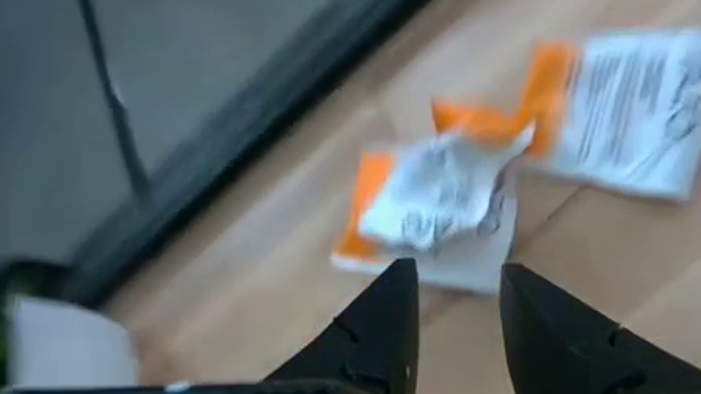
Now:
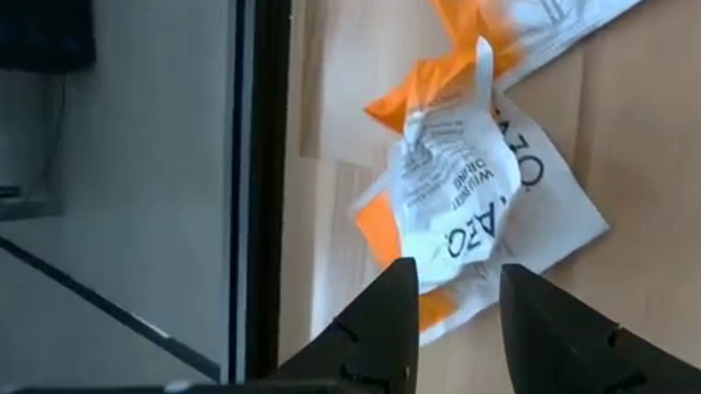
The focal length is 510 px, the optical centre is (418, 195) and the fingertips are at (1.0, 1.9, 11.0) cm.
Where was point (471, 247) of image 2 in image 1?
[417, 232]
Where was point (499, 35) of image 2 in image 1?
[547, 132]
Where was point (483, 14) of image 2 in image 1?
[548, 113]
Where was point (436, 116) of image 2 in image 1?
[467, 145]
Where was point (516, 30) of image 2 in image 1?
[557, 139]
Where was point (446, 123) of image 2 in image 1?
[469, 153]
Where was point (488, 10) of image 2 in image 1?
[553, 114]
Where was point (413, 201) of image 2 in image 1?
[408, 179]
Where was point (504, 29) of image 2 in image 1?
[552, 131]
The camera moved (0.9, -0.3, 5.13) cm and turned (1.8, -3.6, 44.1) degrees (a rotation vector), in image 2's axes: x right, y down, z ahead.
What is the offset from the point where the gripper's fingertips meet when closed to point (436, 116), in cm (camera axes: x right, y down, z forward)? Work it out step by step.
Match in image 1: (467, 145)
Lens distortion: small
Without the rotation = (467, 145) rotated by (-1.8, 3.6, -44.1) degrees = (453, 128)
Parallax in x = 453 - 436 = 17 px
Pixels from centre = 453 - 418 = 35 px
Depth = (focal length × move right - pixels from centre × move ahead) / parallax = (510 × 0.9 - 35 × 5.13) / 17 = (459 - 179.55) / 17 = 279.45 / 17 = 16.4 cm
Right of the camera = (x - centre x) × depth / focal length = (436 - 418) × 16.4 / 510 = 0.6 cm
Down from the camera = (y - centre y) × depth / focal length = (116 - 195) × 16.4 / 510 = -2.5 cm
Offset = (right, down, depth) - fingertips = (0.6, -2.5, 16.4) - (1.0, 1.9, 11.0) = (-0.4, -4.4, 5.4) cm
Between the fingers? no
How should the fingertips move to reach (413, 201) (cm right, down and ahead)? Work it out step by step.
Match in image 1: (408, 179)
Lens distortion: small
Without the rotation = (408, 179) rotated by (-1.8, 3.6, -44.1) degrees = (435, 193)
Parallax in x = 435 - 413 = 22 px
Pixels from centre = 435 - 418 = 17 px
Depth = (focal length × move right - pixels from centre × move ahead) / parallax = (510 × 0.9 - 17 × 5.13) / 22 = (459 - 87.21) / 22 = 371.79 / 22 = 16.9 cm
Right of the camera = (x - centre x) × depth / focal length = (413 - 418) × 16.9 / 510 = -0.2 cm
Down from the camera = (y - centre y) × depth / focal length = (201 - 195) × 16.9 / 510 = 0.2 cm
Offset = (right, down, depth) - fingertips = (-0.2, 0.2, 16.9) - (1.0, 1.9, 11.0) = (-1.2, -1.7, 5.9) cm
Between the fingers? no
